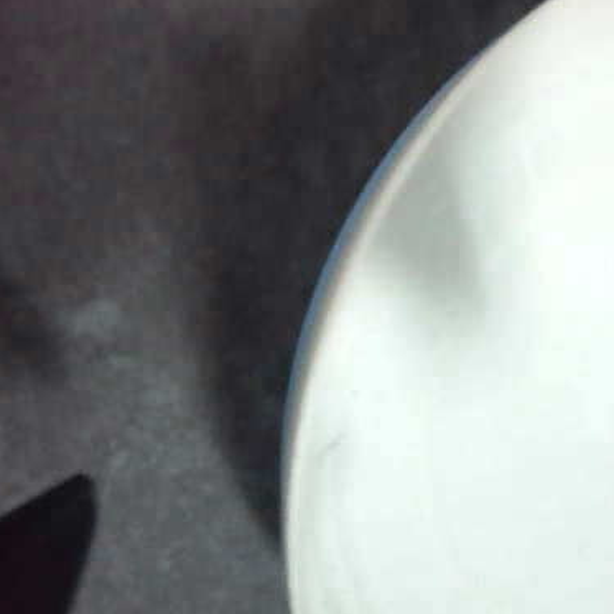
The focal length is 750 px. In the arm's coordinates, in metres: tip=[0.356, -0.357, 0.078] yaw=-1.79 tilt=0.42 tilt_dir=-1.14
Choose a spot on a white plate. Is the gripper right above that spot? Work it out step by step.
White plate: at (604, 269)
Going straight down, the gripper lands at: (322, 444)
Offset right in the picture ~ 0.076 m
Offset up in the picture ~ 0.033 m
Picture right, in the arm's axes = (cos(yaw), sin(yaw)) = (cos(-1.79), sin(-1.79)) = (-0.217, -0.976)
Picture up, in the arm's axes = (-sin(yaw), cos(yaw)) = (0.976, -0.217)
Move = offset right * picture right + offset up * picture up = 0.076 * (-0.217, -0.976) + 0.033 * (0.976, -0.217) = (0.016, -0.081) m
Target = tip + move = (0.356, -0.357) + (0.016, -0.081) = (0.372, -0.438) m
Distance to move = sqrt(0.016**2 + (-0.081)**2) = 0.083 m
Lined up (within 0.02 m)? 0.083 >= 0.02, so no
